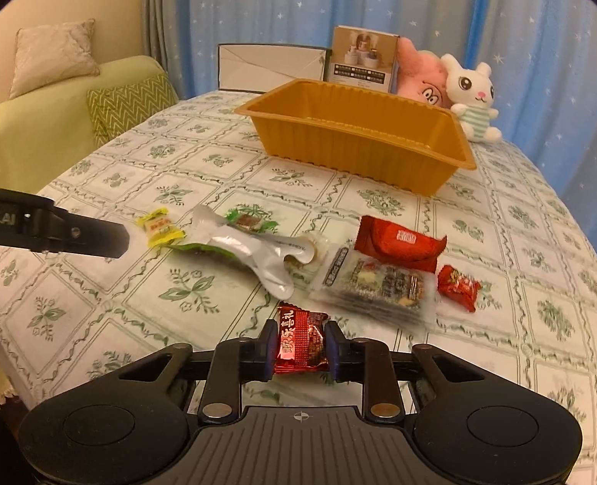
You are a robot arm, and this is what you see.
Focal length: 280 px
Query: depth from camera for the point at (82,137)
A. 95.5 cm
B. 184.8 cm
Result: A.
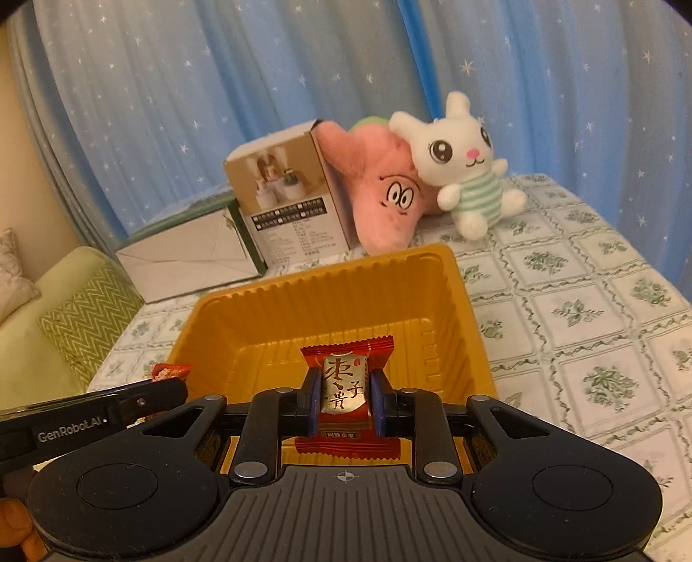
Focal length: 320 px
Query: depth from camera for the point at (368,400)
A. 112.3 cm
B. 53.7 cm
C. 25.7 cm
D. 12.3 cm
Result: D.
